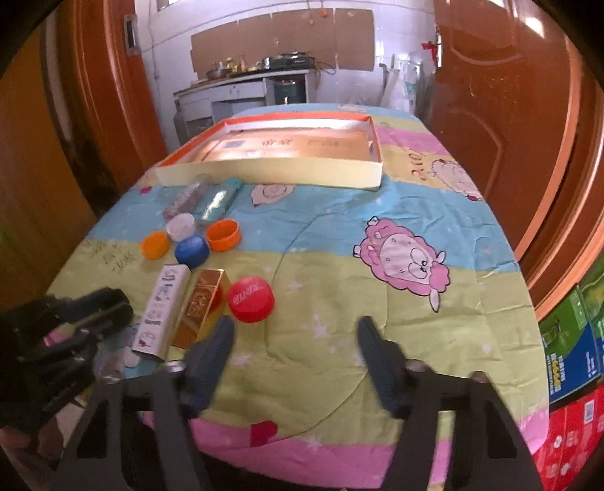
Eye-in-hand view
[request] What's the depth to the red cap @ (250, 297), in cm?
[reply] 14.1
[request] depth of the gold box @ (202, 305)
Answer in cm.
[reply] 13.5
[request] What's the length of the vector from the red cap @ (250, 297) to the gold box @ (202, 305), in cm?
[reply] 3.1
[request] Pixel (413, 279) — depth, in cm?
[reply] 15.4
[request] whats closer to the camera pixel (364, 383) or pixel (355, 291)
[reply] pixel (364, 383)
